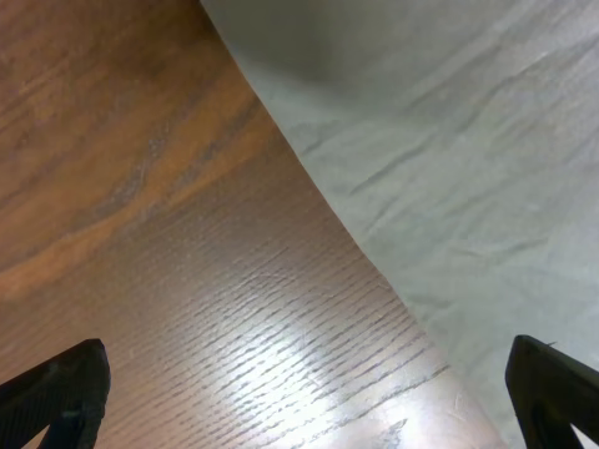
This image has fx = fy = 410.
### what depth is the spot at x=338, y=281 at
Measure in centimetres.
21.8 centimetres

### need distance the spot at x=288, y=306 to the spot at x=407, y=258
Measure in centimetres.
6.8 centimetres

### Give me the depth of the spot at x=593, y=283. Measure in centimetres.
21.0 centimetres

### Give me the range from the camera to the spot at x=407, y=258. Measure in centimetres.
21.2 centimetres

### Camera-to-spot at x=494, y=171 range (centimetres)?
19.7 centimetres

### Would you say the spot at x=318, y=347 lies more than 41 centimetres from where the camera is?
nope

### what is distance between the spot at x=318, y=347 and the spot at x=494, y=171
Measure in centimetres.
13.0 centimetres

